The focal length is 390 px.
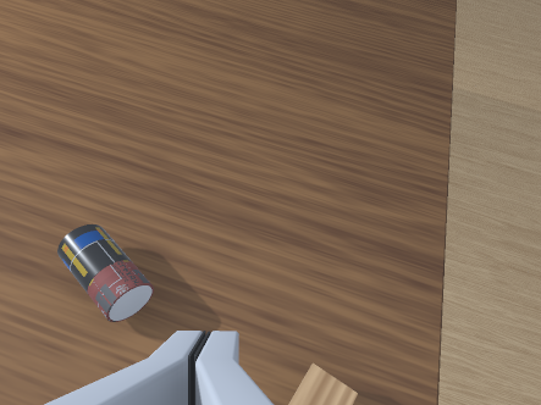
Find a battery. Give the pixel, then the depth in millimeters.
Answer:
(105, 272), 240 millimeters

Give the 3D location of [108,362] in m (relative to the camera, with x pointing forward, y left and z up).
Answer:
(0.237, 0.100, -0.099)

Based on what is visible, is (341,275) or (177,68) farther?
(177,68)

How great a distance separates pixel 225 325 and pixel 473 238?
1.098 metres

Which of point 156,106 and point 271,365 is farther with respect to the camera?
point 156,106

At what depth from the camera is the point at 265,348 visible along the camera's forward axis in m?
0.252

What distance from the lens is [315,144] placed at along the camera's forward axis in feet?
1.275

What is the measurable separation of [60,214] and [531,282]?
1.202 meters

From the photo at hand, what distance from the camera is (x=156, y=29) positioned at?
0.496 meters

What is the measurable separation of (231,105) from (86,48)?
0.616ft

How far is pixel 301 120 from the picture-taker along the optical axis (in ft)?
1.349

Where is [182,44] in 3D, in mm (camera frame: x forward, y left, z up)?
(481, 107, 191)

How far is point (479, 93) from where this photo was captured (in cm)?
168.2

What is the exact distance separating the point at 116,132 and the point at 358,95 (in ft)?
0.873

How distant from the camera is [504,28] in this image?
214.1 cm

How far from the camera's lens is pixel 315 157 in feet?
1.233

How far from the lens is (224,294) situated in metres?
0.274
